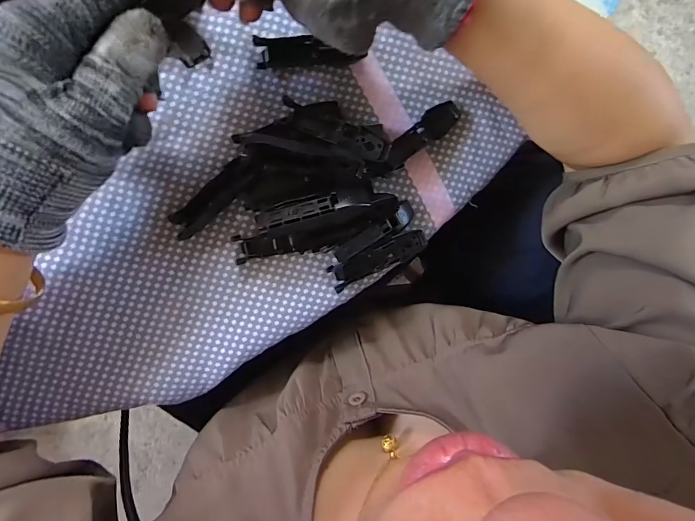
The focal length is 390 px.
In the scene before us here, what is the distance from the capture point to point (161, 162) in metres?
0.252

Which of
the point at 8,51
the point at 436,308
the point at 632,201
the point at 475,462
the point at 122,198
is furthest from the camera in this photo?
the point at 436,308

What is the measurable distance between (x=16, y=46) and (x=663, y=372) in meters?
0.303

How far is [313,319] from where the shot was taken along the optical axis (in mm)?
276

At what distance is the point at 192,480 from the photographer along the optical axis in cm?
25.2

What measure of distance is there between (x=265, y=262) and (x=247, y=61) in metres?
0.126

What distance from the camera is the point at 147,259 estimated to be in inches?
10.18

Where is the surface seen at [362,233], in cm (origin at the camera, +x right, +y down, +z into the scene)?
(1.0, -1.7, 25.2)

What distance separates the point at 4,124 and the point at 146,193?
0.318ft

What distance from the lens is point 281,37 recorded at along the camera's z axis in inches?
9.75

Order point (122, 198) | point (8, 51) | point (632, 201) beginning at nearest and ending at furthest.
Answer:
1. point (8, 51)
2. point (632, 201)
3. point (122, 198)

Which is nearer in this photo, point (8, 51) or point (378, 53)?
point (8, 51)

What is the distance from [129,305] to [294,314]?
104 mm

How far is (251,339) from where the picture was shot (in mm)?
270

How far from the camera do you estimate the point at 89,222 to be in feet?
0.826

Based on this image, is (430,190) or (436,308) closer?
(430,190)

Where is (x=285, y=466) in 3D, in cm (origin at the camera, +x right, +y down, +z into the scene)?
(-3.7, 12.8, 24.7)

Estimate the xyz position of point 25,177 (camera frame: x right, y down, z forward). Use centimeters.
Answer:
(-12.5, -3.2, 16.3)

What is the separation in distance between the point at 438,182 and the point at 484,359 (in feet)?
0.400

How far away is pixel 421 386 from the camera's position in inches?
10.84

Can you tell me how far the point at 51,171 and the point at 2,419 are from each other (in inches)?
7.78

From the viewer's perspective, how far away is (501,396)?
0.738 ft

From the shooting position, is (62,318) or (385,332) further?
(385,332)
